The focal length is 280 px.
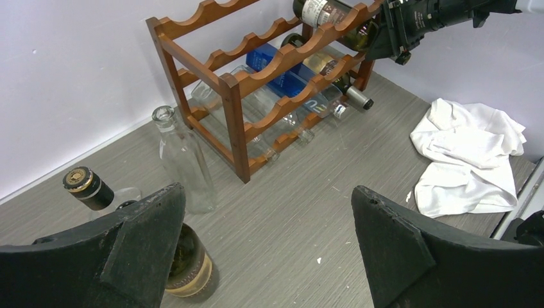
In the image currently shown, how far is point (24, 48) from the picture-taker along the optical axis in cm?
45.8

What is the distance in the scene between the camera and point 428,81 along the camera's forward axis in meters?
0.729

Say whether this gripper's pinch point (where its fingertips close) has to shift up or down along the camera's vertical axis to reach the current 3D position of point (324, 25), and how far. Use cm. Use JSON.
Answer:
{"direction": "up", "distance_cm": 23.6}

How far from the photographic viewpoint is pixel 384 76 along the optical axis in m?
0.794

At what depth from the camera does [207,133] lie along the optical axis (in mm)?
612

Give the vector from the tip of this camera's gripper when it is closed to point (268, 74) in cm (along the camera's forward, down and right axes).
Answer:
(27.4, -14.2, -0.3)

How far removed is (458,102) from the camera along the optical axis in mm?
700

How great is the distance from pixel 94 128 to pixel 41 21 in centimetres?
23.7

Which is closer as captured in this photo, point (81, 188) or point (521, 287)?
point (521, 287)

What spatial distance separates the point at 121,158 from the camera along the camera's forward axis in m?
0.625

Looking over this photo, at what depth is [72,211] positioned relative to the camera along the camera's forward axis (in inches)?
21.72

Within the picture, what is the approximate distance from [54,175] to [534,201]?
101.5cm

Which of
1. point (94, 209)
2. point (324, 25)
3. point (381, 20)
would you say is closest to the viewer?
point (94, 209)

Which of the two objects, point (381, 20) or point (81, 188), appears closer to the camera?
point (81, 188)

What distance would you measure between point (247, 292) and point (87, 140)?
19.47 inches

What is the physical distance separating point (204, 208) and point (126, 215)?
461 mm

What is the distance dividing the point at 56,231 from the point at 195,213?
0.875ft

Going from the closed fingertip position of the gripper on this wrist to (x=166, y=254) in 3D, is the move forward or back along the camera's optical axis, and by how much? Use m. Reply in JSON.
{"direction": "back", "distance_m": 0.027}

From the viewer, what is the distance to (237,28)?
0.723 metres

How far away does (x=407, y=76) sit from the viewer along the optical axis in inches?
29.75

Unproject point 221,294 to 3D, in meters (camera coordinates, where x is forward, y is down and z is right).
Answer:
(0.466, 0.235, -0.085)

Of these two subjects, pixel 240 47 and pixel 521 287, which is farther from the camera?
pixel 240 47

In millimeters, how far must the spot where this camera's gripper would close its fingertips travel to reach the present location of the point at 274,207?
418

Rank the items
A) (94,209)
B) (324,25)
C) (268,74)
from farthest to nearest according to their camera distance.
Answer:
(324,25) → (268,74) → (94,209)

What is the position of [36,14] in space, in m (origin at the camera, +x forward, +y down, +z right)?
(0.443, -0.228, -0.380)

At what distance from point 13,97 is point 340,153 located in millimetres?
640

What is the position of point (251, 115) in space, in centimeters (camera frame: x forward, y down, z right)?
(67.8, -9.9, -5.0)
